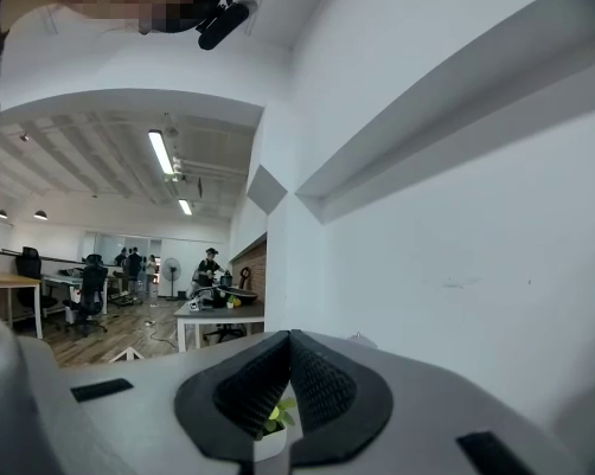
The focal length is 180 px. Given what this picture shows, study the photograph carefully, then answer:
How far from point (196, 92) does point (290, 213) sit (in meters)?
1.013

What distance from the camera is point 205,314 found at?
1.202 meters

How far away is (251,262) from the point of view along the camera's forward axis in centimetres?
267.7

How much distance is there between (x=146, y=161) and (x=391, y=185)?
16.511ft

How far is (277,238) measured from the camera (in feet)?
3.187

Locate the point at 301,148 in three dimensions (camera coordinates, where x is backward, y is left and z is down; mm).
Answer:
(-853, -23, -448)

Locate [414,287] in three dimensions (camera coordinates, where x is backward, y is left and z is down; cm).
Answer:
(-44.6, -33.0, 13.7)

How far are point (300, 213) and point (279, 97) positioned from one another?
93.7 cm

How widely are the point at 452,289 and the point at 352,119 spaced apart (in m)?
0.559

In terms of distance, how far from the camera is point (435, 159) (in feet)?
1.345

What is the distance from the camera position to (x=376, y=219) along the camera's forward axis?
606mm

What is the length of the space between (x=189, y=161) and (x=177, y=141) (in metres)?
0.519

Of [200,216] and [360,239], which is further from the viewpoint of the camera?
[200,216]

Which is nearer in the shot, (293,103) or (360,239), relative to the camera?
(360,239)

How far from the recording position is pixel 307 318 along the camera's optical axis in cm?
78.6

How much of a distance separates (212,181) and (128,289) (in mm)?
4828

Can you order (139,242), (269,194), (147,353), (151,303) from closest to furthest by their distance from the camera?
(269,194) < (147,353) < (151,303) < (139,242)

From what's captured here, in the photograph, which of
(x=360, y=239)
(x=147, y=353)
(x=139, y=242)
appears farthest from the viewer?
(x=139, y=242)

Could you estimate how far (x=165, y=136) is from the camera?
223.8 centimetres

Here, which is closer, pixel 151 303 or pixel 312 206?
pixel 312 206

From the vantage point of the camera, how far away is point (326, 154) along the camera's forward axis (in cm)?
63.3

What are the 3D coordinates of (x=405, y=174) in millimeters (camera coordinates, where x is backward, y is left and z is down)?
(-501, -339, -198)

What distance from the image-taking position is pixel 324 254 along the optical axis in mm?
877
